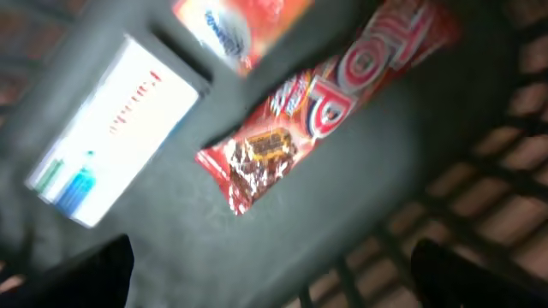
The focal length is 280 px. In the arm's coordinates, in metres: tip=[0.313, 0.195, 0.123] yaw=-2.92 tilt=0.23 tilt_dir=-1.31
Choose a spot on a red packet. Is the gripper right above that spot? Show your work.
Red packet: pixel (412, 28)
Where the gripper would land: (275, 174)
Error right in the image ≈ 0.076 m
Error up in the image ≈ 0.090 m
Image right, in the arm's axes = (cos(yaw), sin(yaw)) = (cos(-2.92), sin(-2.92)) = (-0.976, -0.220)
Image up, in the arm's axes = (-sin(yaw), cos(yaw)) = (0.220, -0.976)
Move = error right × image right + error up × image up = 0.076 × (-0.976, -0.220) + 0.090 × (0.220, -0.976) = (-0.054, -0.105) m
Target = tip + move = (0.313, 0.195) + (-0.054, -0.105) = (0.259, 0.090) m
Length of the move = √((-0.054)² + (-0.105)²) = 0.118 m
Lined up (within 0.02 m)? 0.118 ≥ 0.02, so no
